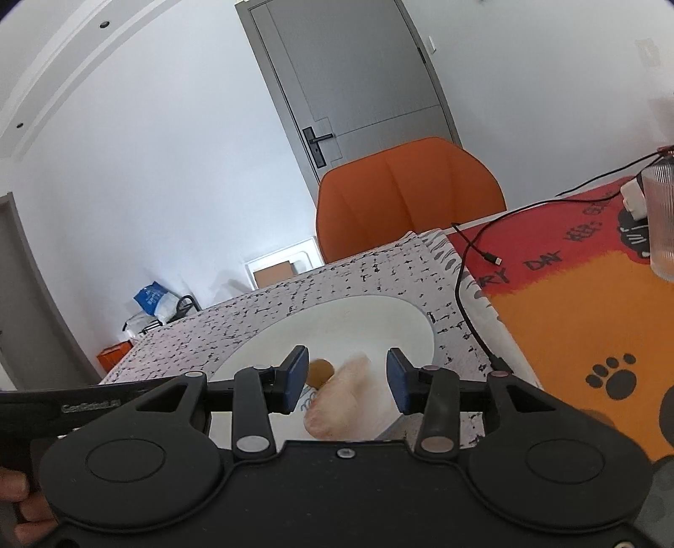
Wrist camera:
Of the spot at (264, 299) and the pale fruit segment near (341, 392), the more remote from the camera is the spot at (264, 299).
From the lens, the spot at (103, 371) is about 2112 millimetres away.
The distance from the camera to the spot at (358, 302) is 304 millimetres.
The spot at (112, 147) is at a depth of 1526 millimetres.
